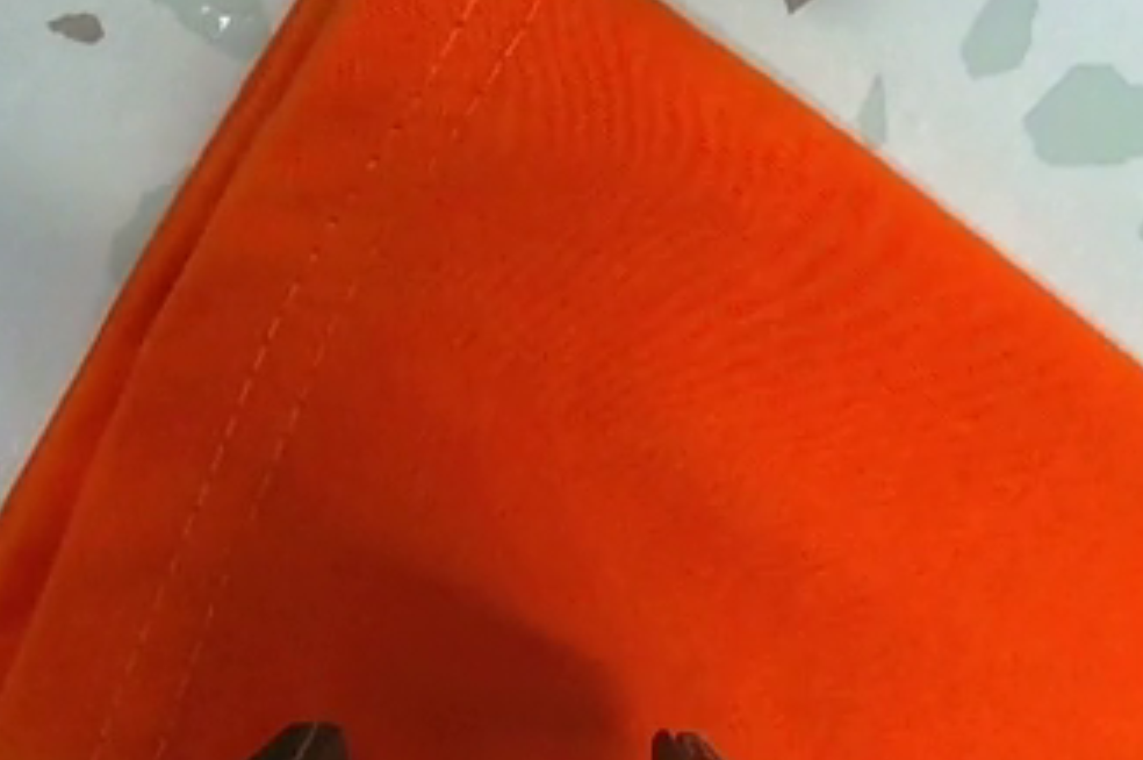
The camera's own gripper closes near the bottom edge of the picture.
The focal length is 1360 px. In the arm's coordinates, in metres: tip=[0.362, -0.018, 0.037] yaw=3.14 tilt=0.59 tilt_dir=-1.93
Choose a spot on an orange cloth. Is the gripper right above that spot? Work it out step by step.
Orange cloth: pixel (534, 413)
Spot straight below the gripper: (465, 686)
Gap right in the picture ~ 0.009 m
Gap up in the picture ~ 0.034 m
Picture right, in the arm's axes = (cos(yaw), sin(yaw)) = (cos(3.14), sin(3.14)) = (-1.000, 0.002)
Picture up, in the arm's axes = (-sin(yaw), cos(yaw)) = (-0.002, -1.000)
Move = gap right * picture right + gap up * picture up = 0.009 * (-1.000, 0.002) + 0.034 * (-0.002, -1.000) = (-0.009, -0.034) m
Target = tip + move = (0.362, -0.018) + (-0.009, -0.034) = (0.353, -0.052) m
Length of the move = sqrt((-0.009)**2 + (-0.034)**2) = 0.035 m
Lined up (within 0.02 m)? 0.035 >= 0.02, so no
